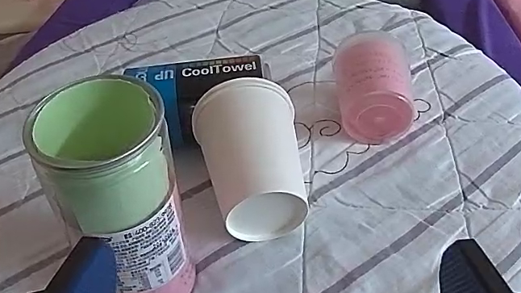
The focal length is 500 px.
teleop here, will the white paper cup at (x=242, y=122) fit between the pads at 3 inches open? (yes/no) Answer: yes
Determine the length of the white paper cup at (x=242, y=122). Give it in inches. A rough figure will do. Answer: 4
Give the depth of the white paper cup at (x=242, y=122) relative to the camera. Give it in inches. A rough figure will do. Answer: 13
